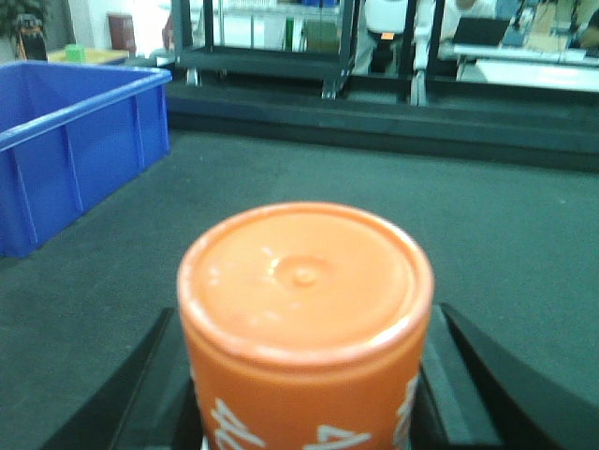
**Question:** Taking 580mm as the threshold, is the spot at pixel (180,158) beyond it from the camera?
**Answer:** yep

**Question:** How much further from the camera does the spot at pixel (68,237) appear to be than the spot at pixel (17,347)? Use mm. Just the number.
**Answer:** 194

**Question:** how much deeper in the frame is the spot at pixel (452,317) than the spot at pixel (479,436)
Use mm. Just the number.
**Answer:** 28

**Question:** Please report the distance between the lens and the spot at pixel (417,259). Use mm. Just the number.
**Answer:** 88

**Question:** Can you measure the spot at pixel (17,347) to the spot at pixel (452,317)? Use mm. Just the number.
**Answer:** 518

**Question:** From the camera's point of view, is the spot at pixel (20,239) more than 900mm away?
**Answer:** nope

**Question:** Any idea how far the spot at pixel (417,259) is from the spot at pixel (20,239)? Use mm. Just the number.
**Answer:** 656

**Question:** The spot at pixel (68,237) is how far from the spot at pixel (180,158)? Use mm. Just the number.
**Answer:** 328

